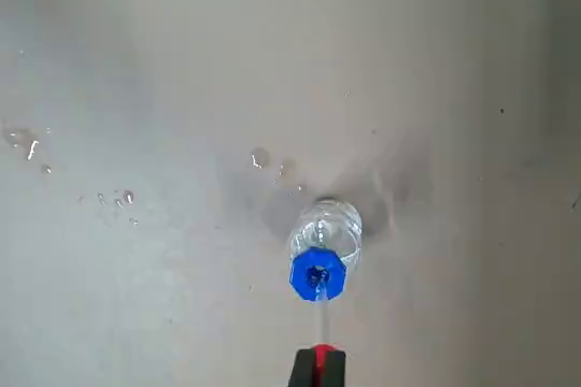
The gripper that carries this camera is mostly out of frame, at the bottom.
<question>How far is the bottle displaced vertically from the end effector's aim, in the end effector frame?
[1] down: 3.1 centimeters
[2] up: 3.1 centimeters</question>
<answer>2</answer>
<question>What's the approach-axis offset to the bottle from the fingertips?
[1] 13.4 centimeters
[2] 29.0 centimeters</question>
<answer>1</answer>
